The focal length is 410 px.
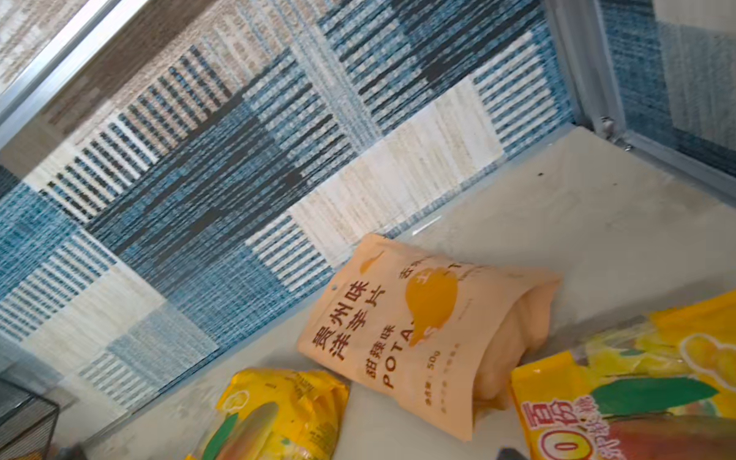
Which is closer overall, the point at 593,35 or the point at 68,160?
the point at 68,160

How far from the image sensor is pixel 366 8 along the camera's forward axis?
0.431 m

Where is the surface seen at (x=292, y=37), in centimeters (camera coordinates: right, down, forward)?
(-8.0, -18.5, 42.4)

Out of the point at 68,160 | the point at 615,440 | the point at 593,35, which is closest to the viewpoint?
the point at 615,440

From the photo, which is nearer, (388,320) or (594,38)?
(388,320)

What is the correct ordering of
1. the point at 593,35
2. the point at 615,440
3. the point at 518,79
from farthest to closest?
the point at 518,79 → the point at 593,35 → the point at 615,440

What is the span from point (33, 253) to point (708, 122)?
28.36 inches

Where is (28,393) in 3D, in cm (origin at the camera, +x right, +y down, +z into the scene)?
(-48.5, 22.0, 50.3)

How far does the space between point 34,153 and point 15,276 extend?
17.4 centimetres

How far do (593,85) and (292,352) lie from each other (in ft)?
1.435

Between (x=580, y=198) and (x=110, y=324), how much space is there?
23.41 inches

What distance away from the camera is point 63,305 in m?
0.495

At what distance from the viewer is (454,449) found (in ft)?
1.138

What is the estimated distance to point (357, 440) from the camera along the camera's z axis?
38.8 centimetres

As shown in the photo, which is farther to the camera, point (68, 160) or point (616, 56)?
point (616, 56)

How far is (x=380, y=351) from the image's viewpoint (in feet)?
1.275

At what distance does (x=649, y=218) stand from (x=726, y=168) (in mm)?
103

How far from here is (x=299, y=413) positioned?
37.2cm

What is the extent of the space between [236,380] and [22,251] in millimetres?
313

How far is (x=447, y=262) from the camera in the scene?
1.418 ft

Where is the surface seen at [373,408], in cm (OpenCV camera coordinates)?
(0.2, 16.2, 40.3)

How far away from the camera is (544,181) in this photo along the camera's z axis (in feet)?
1.595

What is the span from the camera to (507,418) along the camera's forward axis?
345 millimetres
